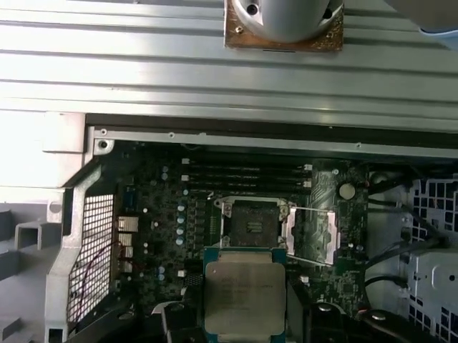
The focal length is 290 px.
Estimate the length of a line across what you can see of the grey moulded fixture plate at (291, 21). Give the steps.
Actual size ~ 11.5 cm
Edges: (241, 21), (333, 21)
Size in the image = 333 - 241 = 92 px
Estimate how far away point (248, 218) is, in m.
0.352
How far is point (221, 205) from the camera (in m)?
0.354
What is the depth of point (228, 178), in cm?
35.4
